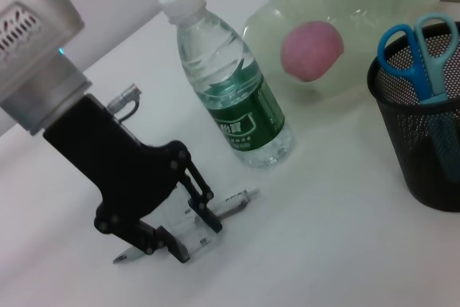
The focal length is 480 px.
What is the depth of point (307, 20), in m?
0.583
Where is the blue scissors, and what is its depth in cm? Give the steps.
Position in the image: (431, 91)
Endpoints: (378, 48), (445, 61)
Span in pixels = sqrt((445 - 378)^2 + (61 - 48)^2) = 68 px
Physical span: about 4.3 cm
Distance from the camera = focal length * physical span / span in pixels = 480 * 4.3 / 68 = 30.4 cm
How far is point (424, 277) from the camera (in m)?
0.317
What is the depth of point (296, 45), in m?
0.487
